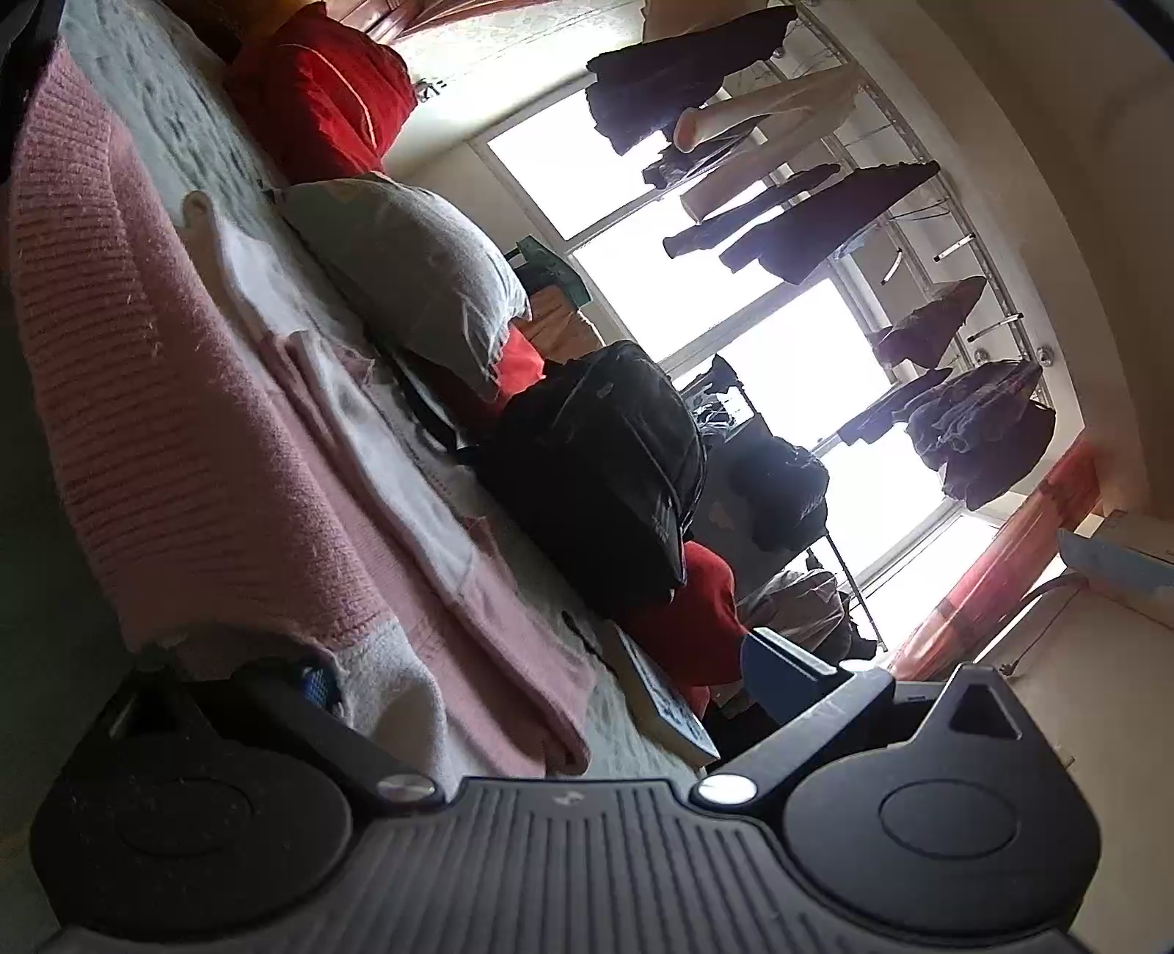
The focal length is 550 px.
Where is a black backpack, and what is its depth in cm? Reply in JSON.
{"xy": [593, 459], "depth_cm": 65.8}
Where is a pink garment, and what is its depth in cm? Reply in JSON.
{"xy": [205, 505], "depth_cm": 8.0}
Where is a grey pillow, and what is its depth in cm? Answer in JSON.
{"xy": [434, 289], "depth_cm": 69.2}
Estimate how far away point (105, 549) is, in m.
0.074
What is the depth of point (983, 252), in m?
1.541
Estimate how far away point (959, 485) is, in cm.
166.9
